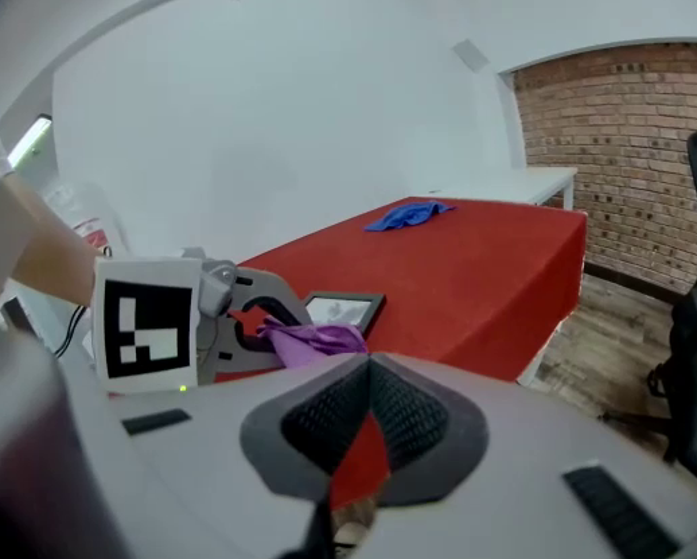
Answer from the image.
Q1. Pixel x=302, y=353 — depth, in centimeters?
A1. Around 18.2 cm

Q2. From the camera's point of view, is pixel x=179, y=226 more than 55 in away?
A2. No

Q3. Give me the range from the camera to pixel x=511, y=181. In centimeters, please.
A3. Around 73.0 cm

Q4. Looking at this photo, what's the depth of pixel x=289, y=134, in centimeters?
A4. Around 71.0 cm

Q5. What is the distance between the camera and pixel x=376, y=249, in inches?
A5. Around 20.3 in

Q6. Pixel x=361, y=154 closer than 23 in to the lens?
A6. No

